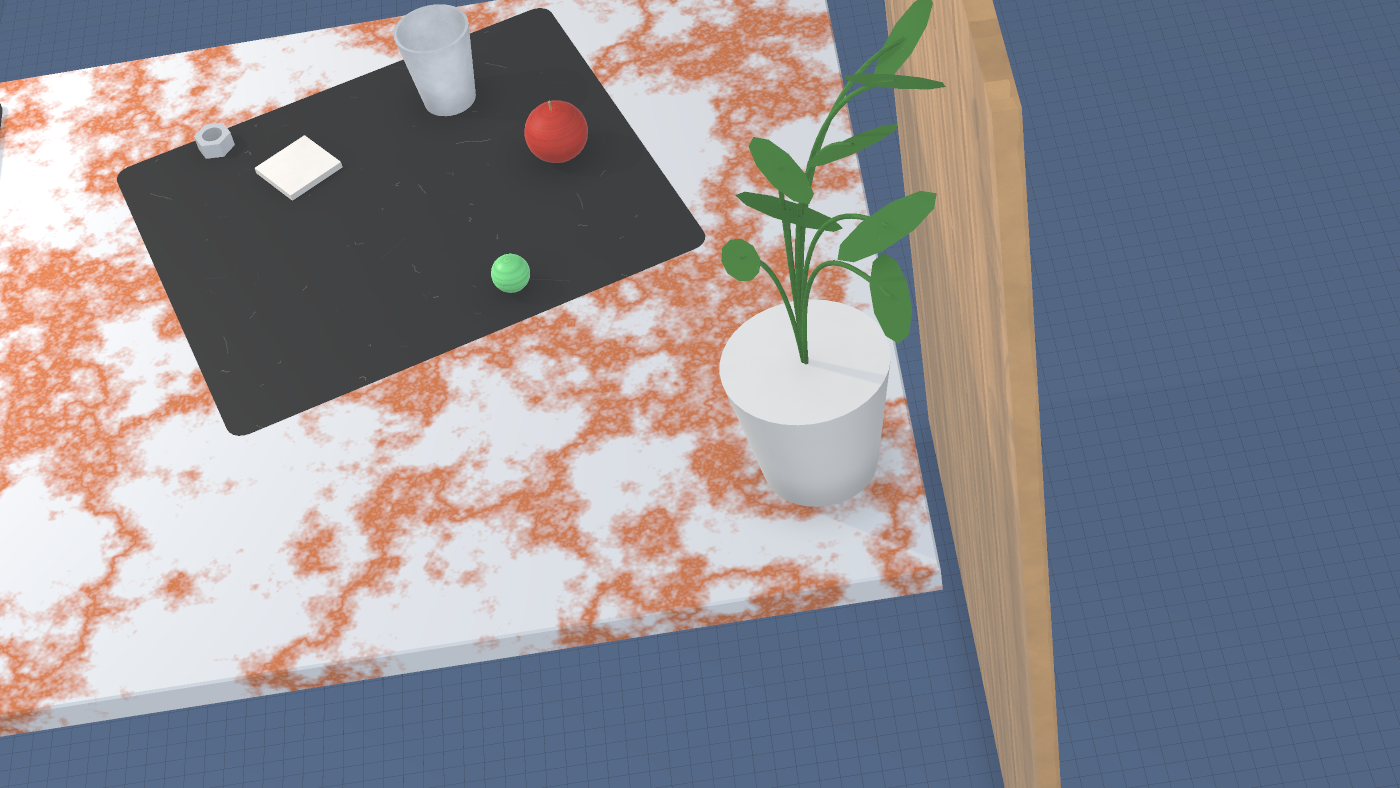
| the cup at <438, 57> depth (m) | 2.43 |
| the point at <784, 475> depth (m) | 2.06 |
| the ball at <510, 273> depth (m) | 2.29 |
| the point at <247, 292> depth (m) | 2.36 |
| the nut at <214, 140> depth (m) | 2.49 |
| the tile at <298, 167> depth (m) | 2.46 |
